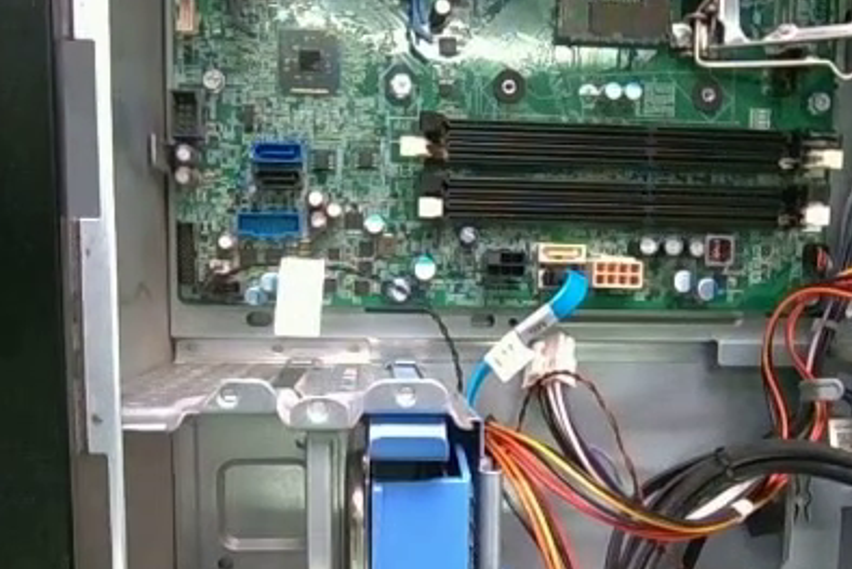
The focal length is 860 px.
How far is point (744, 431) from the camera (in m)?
0.348
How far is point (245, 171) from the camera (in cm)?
30.6
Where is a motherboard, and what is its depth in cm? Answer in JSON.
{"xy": [442, 94], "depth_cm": 30.8}
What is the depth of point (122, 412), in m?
0.167
